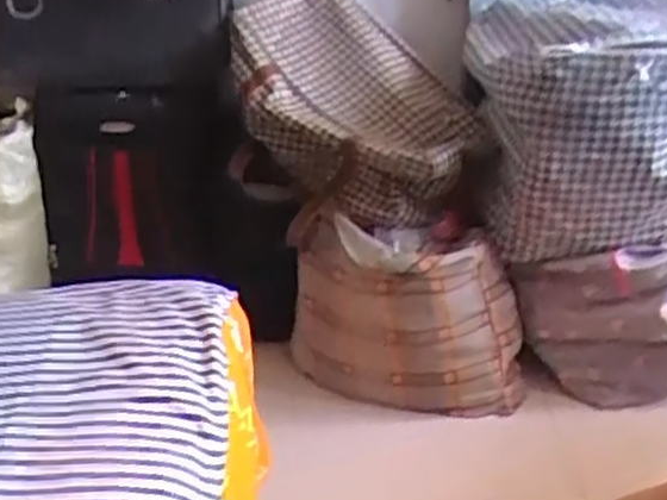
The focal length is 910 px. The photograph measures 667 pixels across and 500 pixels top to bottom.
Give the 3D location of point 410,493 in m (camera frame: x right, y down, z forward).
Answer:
(0.130, 0.415, 1.552)

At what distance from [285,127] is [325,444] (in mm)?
570

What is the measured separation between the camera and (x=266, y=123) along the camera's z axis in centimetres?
162.7

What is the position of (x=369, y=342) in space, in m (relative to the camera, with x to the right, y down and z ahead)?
(0.066, 0.170, 1.676)

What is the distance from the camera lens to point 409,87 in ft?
5.947

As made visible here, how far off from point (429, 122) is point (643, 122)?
17.32 inches

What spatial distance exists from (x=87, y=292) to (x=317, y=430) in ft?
1.926

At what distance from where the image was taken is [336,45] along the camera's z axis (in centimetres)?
176.8

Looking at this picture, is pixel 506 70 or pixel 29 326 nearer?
pixel 29 326

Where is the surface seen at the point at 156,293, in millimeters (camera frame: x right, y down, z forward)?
(-226, 56, 1144)

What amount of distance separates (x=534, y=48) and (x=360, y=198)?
0.390 m

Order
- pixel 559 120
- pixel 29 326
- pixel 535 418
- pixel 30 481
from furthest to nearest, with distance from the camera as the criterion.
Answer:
pixel 535 418 → pixel 559 120 → pixel 29 326 → pixel 30 481

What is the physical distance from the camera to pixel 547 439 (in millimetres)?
1639

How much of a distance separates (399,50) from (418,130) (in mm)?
159

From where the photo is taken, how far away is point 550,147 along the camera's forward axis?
58.68 inches

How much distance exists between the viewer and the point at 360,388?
1708mm

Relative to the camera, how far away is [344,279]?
164.9 cm

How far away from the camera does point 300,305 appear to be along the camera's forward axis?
5.526ft

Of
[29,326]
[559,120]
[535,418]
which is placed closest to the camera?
[29,326]

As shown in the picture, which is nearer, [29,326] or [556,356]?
[29,326]

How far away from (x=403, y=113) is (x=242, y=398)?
2.938 feet

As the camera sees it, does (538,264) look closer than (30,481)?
No

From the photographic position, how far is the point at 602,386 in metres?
1.682
